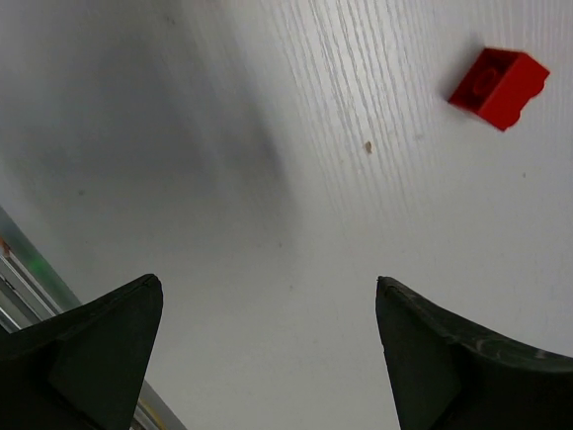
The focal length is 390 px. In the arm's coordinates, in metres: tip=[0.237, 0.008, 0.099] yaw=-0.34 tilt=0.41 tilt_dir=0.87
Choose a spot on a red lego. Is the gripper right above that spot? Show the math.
Red lego: pixel (504, 78)
Going straight down, the gripper lands at: (249, 196)
Error right in the image ~ 0.116 m
Error up in the image ~ 0.067 m
Image right, in the arm's axes = (cos(yaw), sin(yaw)) = (cos(-0.34), sin(-0.34)) = (0.943, -0.333)
Image up, in the arm's axes = (-sin(yaw), cos(yaw)) = (0.333, 0.943)
Move = error right * image right + error up * image up = 0.116 * (0.943, -0.333) + 0.067 * (0.333, 0.943) = (0.132, 0.025) m
New position = tip + move = (0.237, 0.008) + (0.132, 0.025) = (0.369, 0.033) m
Length of the move = sqrt(0.132**2 + 0.025**2) = 0.134 m
Lined up (within 0.02 m)? 0.134 >= 0.02, so no
